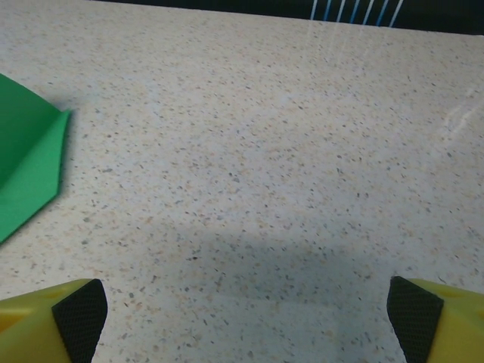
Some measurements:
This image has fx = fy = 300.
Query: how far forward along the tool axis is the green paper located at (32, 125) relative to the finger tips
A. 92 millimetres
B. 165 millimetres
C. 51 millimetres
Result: B
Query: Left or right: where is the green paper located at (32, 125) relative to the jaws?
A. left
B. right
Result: A
